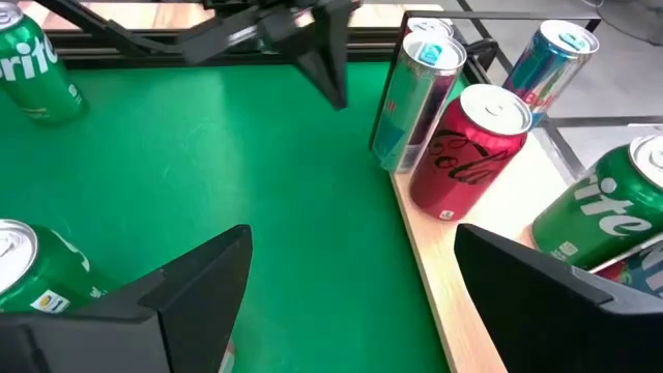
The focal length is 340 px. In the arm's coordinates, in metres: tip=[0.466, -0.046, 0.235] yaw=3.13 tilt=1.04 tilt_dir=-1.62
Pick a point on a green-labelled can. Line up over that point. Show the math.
Green-labelled can: at (604, 217)
Going straight down, the gripper lands: below the image
Error right in the image ≈ 0.203 m
Error up in the image ≈ 0.086 m
Image right, in the arm's axes = (cos(yaw), sin(yaw)) = (cos(3.13), sin(3.13)) = (-1.000, 0.012)
Image up, in the arm's axes = (-sin(yaw), cos(yaw)) = (-0.012, -1.000)
Move = error right × image right + error up × image up = 0.203 × (-1.000, 0.012) + 0.086 × (-0.012, -1.000) = (-0.204, -0.084) m
Goal = tip + move = (0.466, -0.046) + (-0.204, -0.084) = (0.262, -0.130) m
Distance to move = √((-0.204)² + (-0.084)²) = 0.221 m
Lined up before the move (within 0.02 m)? 0.221 ≥ 0.02, so no
